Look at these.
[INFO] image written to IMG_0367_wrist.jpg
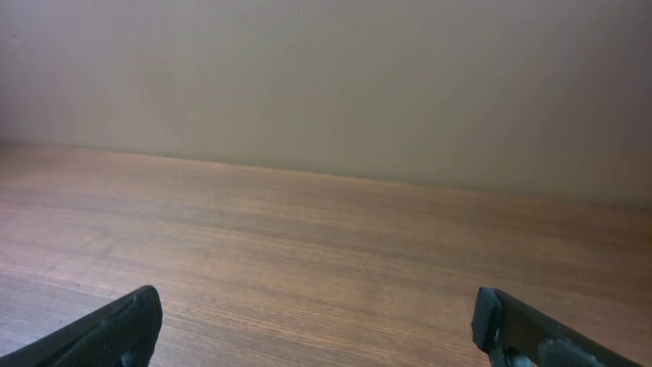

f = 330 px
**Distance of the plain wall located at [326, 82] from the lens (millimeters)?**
I'd say 595 mm.

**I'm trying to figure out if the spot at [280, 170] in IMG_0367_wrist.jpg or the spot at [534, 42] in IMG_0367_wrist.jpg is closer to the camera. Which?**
The spot at [534, 42] in IMG_0367_wrist.jpg is in front.

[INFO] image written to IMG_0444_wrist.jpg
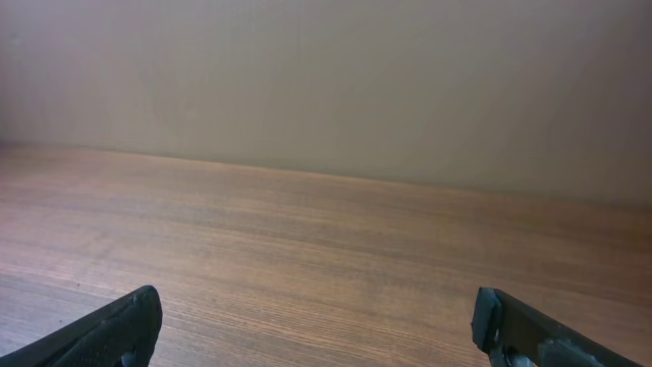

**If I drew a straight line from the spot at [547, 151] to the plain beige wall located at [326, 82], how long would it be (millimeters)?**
Close to 399 mm.

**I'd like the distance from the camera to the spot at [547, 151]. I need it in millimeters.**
558 mm.

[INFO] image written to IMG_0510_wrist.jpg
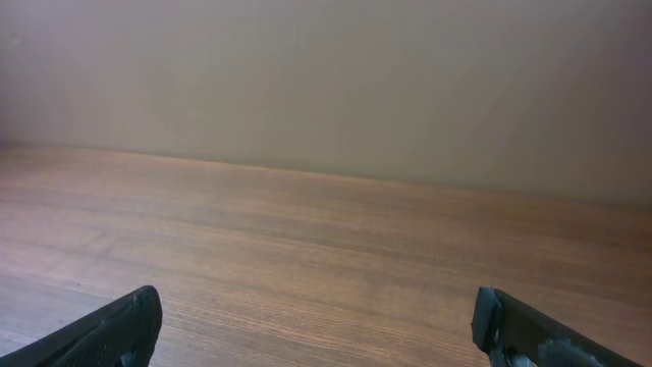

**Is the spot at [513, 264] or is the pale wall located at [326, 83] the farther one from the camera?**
The pale wall located at [326, 83], I'd say.

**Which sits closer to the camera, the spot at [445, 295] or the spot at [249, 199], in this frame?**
The nearer one is the spot at [445, 295].

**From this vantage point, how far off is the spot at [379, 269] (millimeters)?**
Around 396 mm.

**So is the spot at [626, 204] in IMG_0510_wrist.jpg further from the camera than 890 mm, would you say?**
nope

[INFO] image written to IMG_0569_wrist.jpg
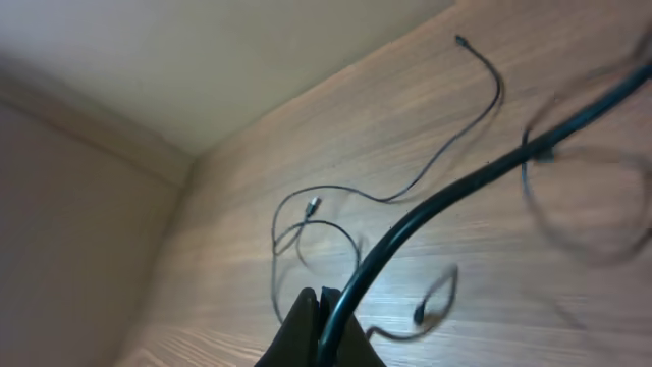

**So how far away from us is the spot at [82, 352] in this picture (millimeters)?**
Looks like 740 mm.

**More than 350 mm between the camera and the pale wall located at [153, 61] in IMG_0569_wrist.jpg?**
yep

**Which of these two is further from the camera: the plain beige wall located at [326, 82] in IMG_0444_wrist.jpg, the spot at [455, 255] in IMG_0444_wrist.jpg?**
The plain beige wall located at [326, 82] in IMG_0444_wrist.jpg is farther.

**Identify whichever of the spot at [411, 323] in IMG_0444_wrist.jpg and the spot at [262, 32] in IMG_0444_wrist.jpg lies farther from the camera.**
The spot at [262, 32] in IMG_0444_wrist.jpg is the more distant one.

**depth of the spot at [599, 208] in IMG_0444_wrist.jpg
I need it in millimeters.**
Roughly 538 mm from the viewpoint.

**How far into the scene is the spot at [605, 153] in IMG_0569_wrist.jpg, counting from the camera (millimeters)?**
283 mm.

